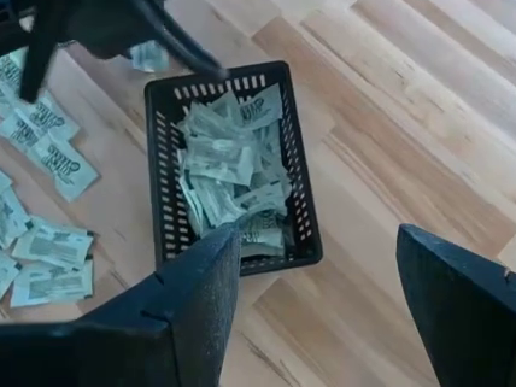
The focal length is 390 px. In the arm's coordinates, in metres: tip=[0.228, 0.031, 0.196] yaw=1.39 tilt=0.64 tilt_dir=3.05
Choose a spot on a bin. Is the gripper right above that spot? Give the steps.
Bin: pixel (315, 248)
Where the gripper would land: (319, 263)
Gap right in the image ≈ -0.002 m
Gap up in the image ≈ 0.010 m
Image right, in the arm's axes = (cos(yaw), sin(yaw)) = (cos(1.39), sin(1.39)) = (0.180, 0.984)
Image up, in the arm's axes = (-sin(yaw), cos(yaw)) = (-0.984, 0.180)
Move = gap right × image right + gap up × image up = -0.002 × (0.180, 0.984) + 0.010 × (-0.984, 0.180) = (-0.010, 0.000) m
Target = tip + move = (0.228, 0.031) + (-0.010, 0.000) = (0.218, 0.031) m
Length of the move = √((-0.010)² + 0.000²) = 0.010 m
Lined up (within 0.02 m)? 0.010 < 0.02, so yes
